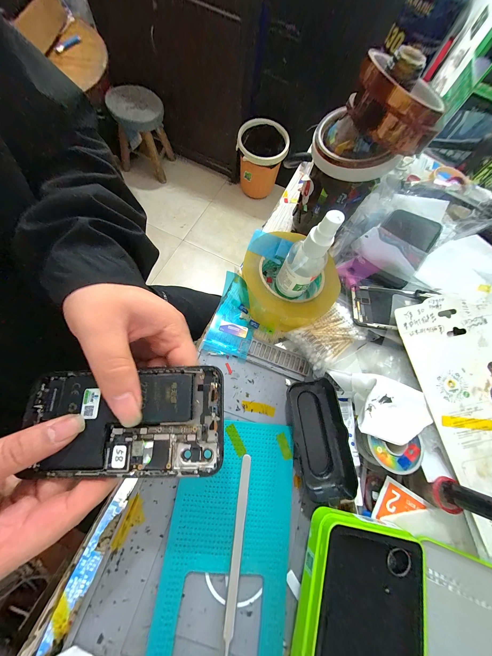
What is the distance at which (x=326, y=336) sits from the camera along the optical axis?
247 millimetres

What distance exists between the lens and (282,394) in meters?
0.244

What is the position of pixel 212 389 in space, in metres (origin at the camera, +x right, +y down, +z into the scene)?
(-0.024, 0.045, 0.152)

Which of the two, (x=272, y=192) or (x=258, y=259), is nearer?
(x=258, y=259)

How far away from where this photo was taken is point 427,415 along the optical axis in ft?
0.696

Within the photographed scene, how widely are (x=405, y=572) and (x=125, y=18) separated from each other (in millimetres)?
1895

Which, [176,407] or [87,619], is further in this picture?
[87,619]

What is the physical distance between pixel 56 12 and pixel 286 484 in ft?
5.227

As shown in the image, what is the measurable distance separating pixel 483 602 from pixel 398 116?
41.9cm

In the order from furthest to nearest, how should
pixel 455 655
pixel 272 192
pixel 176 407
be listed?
pixel 272 192 → pixel 455 655 → pixel 176 407

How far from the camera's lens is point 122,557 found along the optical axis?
0.593ft

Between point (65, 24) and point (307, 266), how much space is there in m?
1.408

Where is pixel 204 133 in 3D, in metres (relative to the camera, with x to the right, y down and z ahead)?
(-0.235, -1.110, 1.189)

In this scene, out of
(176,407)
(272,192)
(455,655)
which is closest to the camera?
(176,407)

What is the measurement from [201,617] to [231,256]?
3.991 feet

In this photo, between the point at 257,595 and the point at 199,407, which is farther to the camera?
the point at 257,595

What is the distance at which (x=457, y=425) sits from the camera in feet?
0.682

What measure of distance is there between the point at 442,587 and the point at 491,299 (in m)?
0.286

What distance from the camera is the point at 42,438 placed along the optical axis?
5.20 inches

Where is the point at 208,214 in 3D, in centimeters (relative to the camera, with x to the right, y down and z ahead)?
(-23.0, -69.9, 128.0)

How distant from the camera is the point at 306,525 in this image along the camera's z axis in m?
0.206

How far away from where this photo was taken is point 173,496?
0.199m

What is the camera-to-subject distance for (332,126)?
23.5 cm
